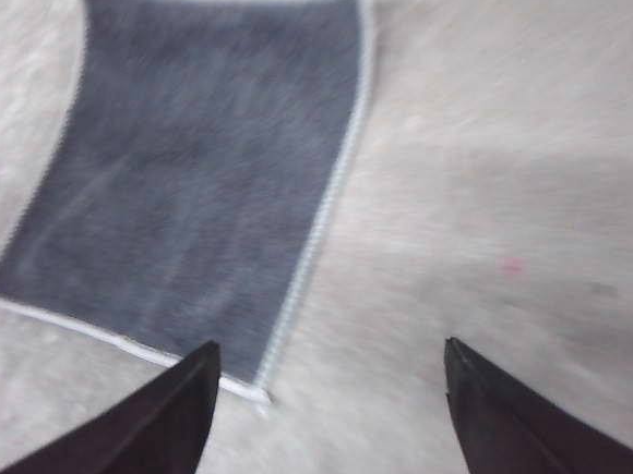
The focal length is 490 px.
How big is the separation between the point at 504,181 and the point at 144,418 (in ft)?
0.682

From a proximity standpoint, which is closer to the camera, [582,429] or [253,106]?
[582,429]

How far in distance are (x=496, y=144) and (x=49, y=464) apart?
0.236 m

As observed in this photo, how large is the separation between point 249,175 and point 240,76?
0.079 meters

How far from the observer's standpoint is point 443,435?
213 mm

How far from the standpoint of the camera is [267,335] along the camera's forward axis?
0.259m

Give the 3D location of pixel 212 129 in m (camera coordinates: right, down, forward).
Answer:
(-0.068, -0.071, 0.327)

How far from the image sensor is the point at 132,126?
1.162 ft

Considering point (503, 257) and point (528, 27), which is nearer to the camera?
point (503, 257)

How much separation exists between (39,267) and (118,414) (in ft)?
0.946

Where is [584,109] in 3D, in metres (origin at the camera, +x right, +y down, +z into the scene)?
(0.132, -0.063, 0.242)

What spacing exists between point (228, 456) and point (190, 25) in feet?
0.957

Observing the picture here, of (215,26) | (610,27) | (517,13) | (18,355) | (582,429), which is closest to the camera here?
(582,429)

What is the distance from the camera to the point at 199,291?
0.284 metres

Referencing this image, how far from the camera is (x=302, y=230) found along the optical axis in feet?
0.899

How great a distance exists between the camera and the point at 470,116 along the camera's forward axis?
26.2cm

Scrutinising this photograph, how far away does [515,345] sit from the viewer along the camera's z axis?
0.705 feet

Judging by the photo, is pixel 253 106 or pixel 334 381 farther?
pixel 253 106

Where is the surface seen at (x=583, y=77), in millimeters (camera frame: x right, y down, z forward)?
(135, -81, 248)

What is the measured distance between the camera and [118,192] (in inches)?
13.14

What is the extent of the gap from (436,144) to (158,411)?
21.4 cm

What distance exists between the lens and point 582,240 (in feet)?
0.724

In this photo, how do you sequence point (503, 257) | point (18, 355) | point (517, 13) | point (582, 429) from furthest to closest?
point (18, 355), point (517, 13), point (503, 257), point (582, 429)
